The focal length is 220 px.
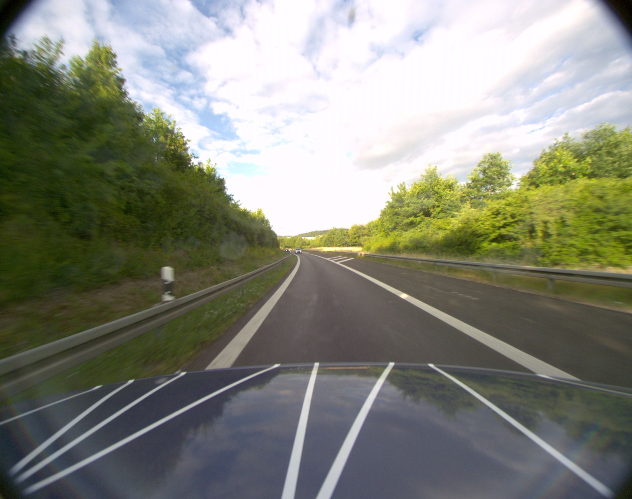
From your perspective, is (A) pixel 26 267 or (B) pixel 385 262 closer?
(A) pixel 26 267

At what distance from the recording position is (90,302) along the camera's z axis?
526 cm

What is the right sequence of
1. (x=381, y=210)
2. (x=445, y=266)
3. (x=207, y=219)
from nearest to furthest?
1. (x=445, y=266)
2. (x=207, y=219)
3. (x=381, y=210)

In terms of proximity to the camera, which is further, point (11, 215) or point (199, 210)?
point (199, 210)

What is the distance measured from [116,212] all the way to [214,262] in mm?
5604

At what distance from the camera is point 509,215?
40.3ft

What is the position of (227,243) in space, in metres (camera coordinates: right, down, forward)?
(-7.70, -0.71, 19.07)

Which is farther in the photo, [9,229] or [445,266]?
[445,266]

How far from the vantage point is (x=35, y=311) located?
14.1 feet

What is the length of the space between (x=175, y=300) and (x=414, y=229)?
90.2ft

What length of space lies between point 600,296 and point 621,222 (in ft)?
16.3

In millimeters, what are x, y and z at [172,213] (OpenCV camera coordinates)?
(-6897, -1838, 10617)

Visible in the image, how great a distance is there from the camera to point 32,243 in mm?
5645

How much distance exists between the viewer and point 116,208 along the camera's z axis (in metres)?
7.17

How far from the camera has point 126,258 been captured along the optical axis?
6.89 metres

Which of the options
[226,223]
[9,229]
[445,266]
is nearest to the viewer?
[9,229]

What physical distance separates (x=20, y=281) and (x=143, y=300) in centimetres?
231

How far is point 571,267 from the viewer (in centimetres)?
951

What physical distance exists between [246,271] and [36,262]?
10.0 meters

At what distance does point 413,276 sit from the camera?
1158 centimetres

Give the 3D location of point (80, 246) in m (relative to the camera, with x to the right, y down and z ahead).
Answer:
(-6.85, -0.16, 6.41)

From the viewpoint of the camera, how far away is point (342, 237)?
257 ft

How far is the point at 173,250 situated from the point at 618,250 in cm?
1779
